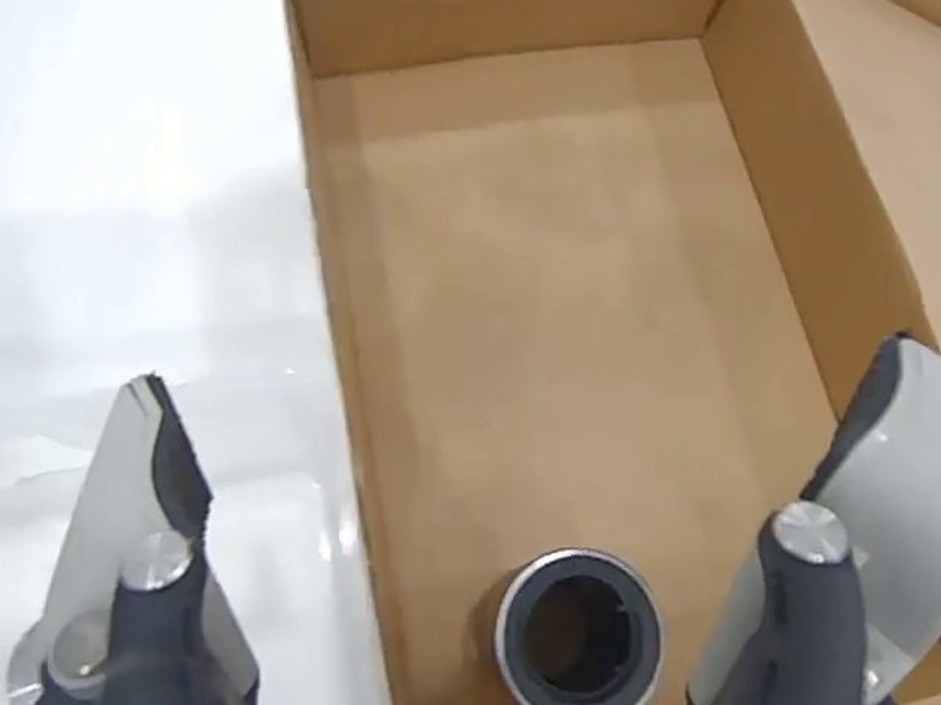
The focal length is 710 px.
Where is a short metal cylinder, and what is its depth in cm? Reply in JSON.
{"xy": [571, 626], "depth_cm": 24.5}
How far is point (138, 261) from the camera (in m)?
0.305
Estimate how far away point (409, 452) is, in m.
0.284
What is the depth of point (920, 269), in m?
0.258
